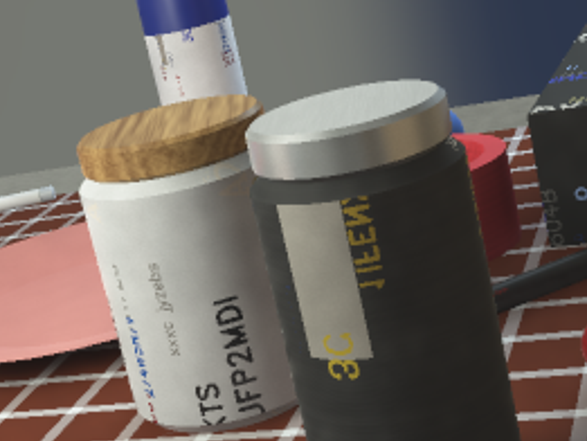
Question: Give the depth of the jar near <187, 264> relative to the camera. A rough figure will do. Use a full sentence.
Answer: The depth of the jar near <187, 264> is 22 in.

Question: Give the depth of the point at <583, 390> relative to the camera. A rough figure will do. Use a full sentence.
Answer: The depth of the point at <583, 390> is 21 in.

Question: Give the depth of the point at <293, 230> relative to the camera. A rough figure will do. Use a full sentence.
Answer: The depth of the point at <293, 230> is 16 in.

Question: Give the depth of the point at <93, 313> relative to the camera. A rough figure will do. Use a full sentence.
Answer: The depth of the point at <93, 313> is 29 in.

Question: Give the depth of the point at <563, 75> relative to the camera. A rough figure will do. Use a full sentence.
Answer: The depth of the point at <563, 75> is 30 in.

